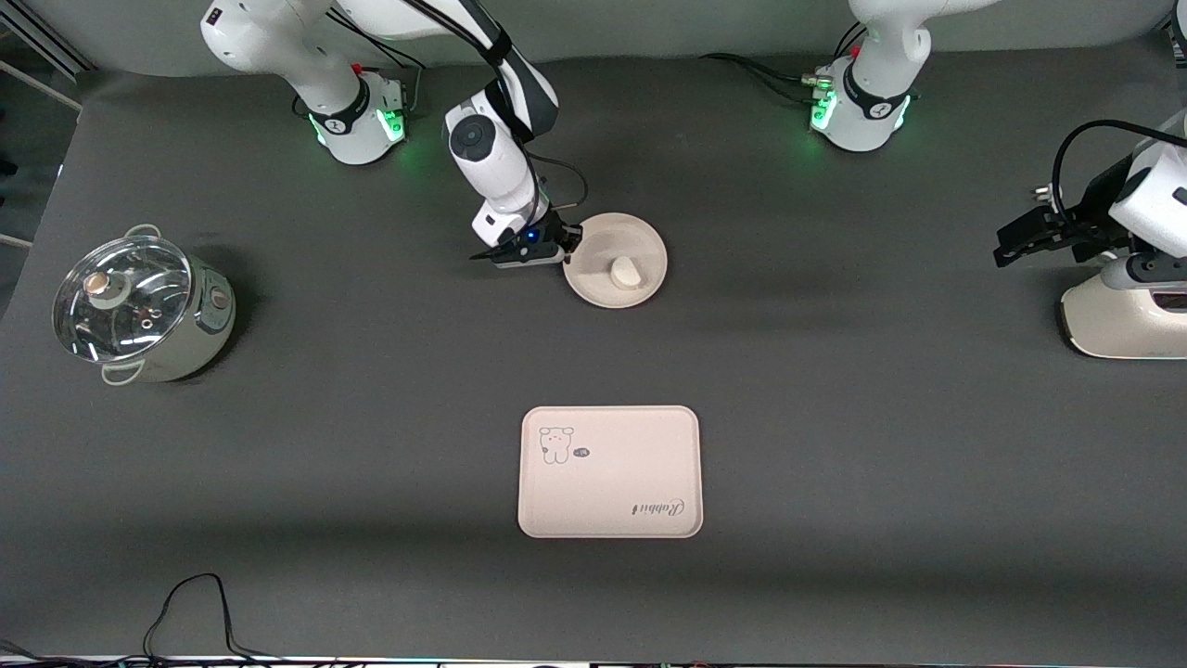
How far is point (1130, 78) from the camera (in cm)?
126.0
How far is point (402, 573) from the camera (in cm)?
98.4
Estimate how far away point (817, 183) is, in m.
1.202
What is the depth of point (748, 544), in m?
0.979
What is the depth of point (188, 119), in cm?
133.6
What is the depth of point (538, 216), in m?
0.942
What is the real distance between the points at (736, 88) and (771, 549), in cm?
93.1
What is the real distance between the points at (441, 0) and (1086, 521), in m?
1.221
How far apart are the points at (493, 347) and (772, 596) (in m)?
0.627
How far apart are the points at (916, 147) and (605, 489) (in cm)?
92.2
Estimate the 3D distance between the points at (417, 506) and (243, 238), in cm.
66.3
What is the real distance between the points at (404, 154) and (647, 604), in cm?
99.0
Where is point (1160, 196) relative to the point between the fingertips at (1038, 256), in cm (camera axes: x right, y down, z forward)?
-5.5, -2.1, -20.6
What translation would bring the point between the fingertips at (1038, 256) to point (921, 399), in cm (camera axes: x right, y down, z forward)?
6.6, 20.0, 36.5
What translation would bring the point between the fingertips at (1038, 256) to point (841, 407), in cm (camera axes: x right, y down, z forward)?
-7.1, 21.4, 36.5
